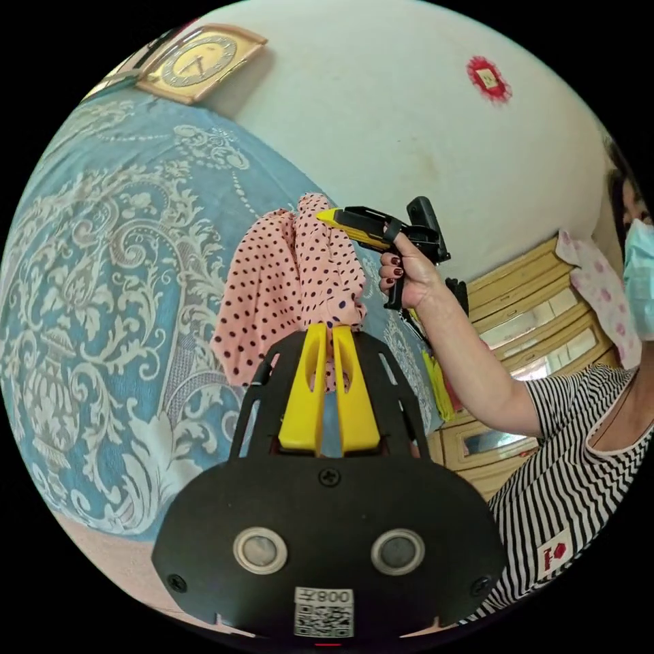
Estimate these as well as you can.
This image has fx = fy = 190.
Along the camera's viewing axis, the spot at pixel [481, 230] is 124.0 centimeters out.
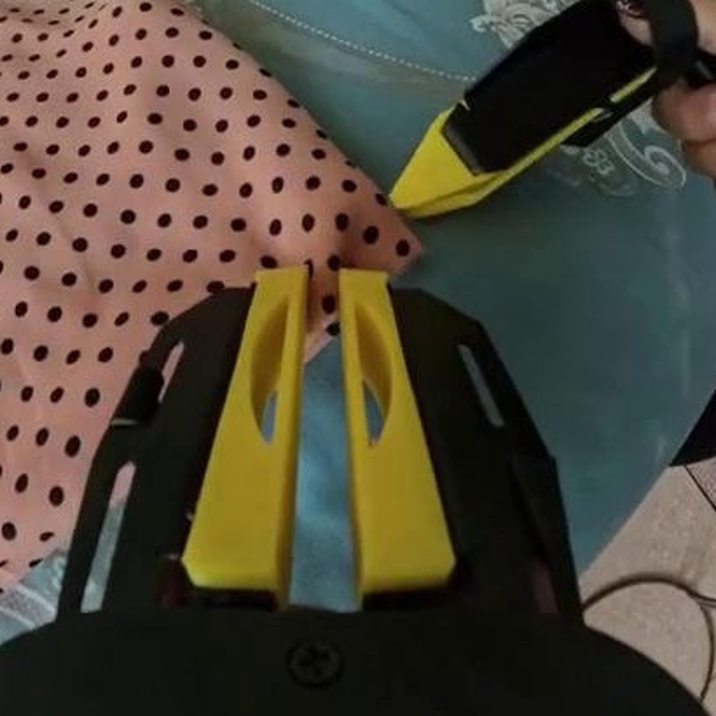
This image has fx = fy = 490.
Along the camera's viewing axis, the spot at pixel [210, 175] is 27.6 centimeters out.
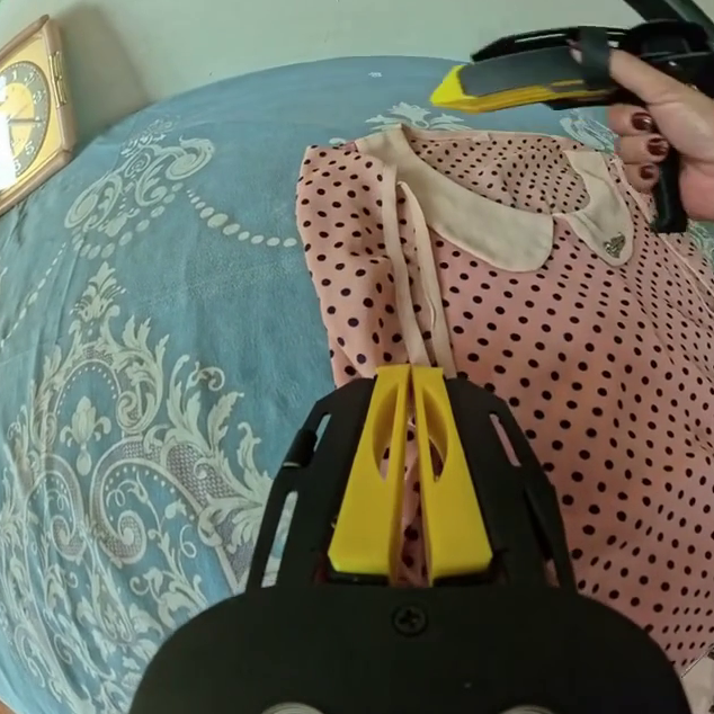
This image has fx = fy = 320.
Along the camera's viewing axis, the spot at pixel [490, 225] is 32.8 centimeters out.
